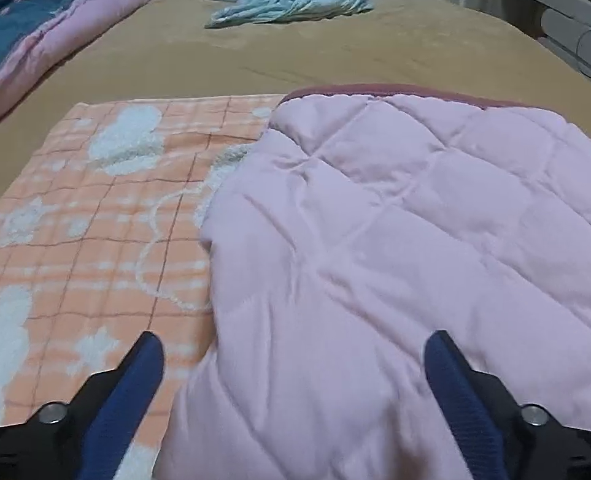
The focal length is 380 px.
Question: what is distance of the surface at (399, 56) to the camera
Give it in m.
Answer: around 0.645 meters

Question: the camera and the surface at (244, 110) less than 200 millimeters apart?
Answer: no

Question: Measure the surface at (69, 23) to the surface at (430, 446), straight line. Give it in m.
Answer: around 0.912 meters

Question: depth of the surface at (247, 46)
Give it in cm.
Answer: around 63.4 centimeters

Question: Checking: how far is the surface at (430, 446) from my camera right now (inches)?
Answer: around 4.8 inches

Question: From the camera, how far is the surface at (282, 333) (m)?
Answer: around 0.149 meters

